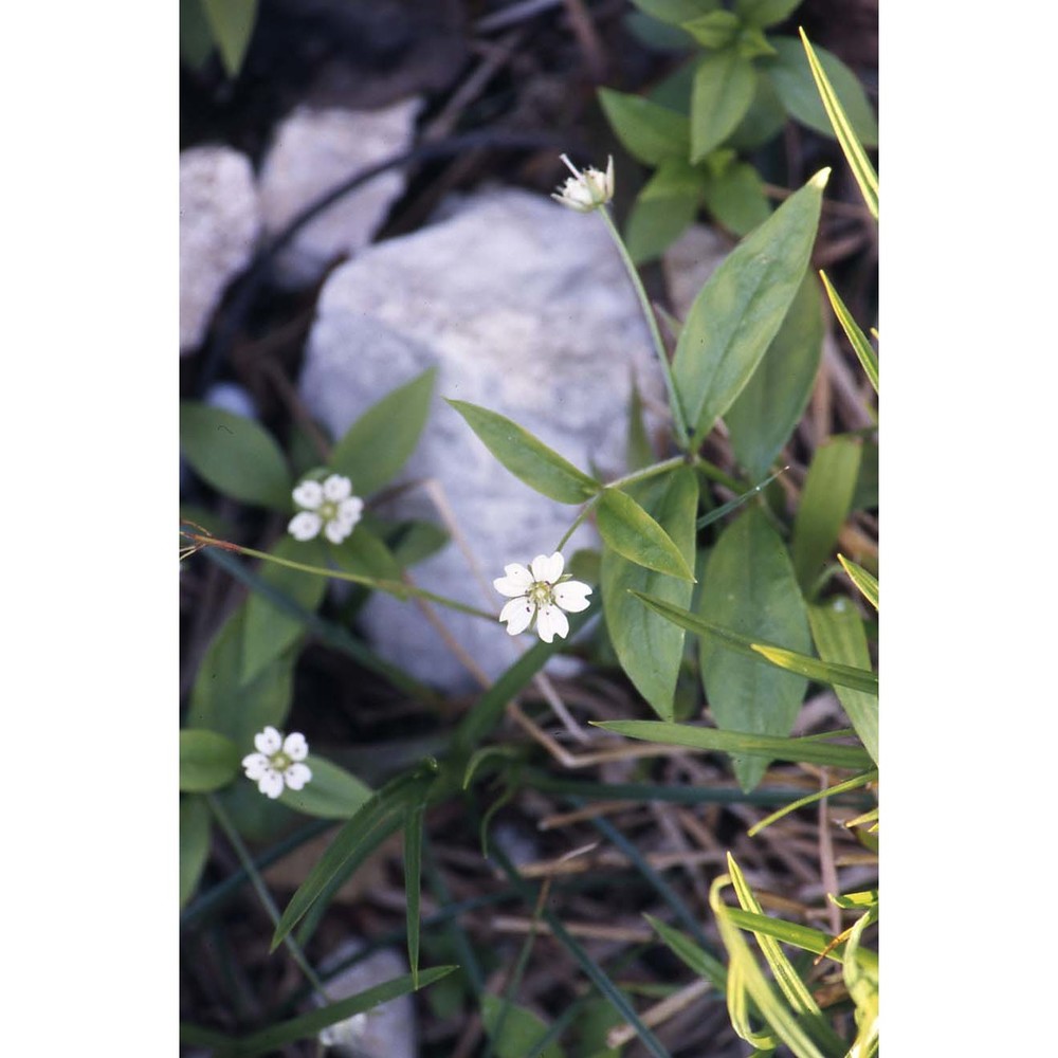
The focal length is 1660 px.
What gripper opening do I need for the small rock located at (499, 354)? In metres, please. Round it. About 0.06 m
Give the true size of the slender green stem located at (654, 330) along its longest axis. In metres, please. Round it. About 0.03 m
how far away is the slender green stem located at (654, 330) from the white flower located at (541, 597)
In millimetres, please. About 39 mm
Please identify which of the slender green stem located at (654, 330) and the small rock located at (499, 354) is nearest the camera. The slender green stem
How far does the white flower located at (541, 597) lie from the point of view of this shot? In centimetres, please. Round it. About 22 cm
